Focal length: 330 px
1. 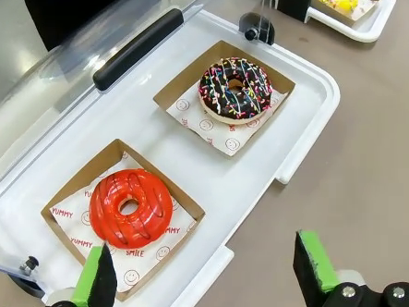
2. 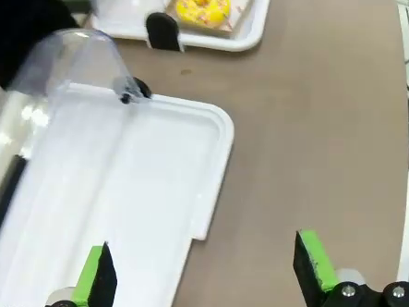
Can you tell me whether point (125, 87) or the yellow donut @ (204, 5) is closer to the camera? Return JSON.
{"value": "point (125, 87)"}
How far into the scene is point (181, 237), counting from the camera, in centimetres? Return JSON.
{"value_cm": 40.2}
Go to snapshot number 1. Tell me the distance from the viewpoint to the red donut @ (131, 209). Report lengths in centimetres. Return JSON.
{"value_cm": 37.0}
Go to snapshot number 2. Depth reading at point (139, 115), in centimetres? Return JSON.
{"value_cm": 47.8}
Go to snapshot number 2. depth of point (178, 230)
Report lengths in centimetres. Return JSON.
{"value_cm": 40.6}
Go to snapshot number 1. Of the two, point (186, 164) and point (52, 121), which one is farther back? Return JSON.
{"value": "point (186, 164)"}
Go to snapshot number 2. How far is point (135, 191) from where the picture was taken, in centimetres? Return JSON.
{"value_cm": 43.5}
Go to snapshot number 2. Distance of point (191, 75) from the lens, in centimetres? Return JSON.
{"value_cm": 50.9}
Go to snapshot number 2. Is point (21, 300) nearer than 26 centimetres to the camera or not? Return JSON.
{"value": false}
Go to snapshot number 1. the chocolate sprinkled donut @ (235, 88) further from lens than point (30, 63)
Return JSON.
{"value": false}
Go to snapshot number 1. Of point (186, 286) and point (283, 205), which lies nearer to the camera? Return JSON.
{"value": "point (186, 286)"}
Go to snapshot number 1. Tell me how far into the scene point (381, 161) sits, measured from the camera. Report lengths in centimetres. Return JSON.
{"value_cm": 41.4}
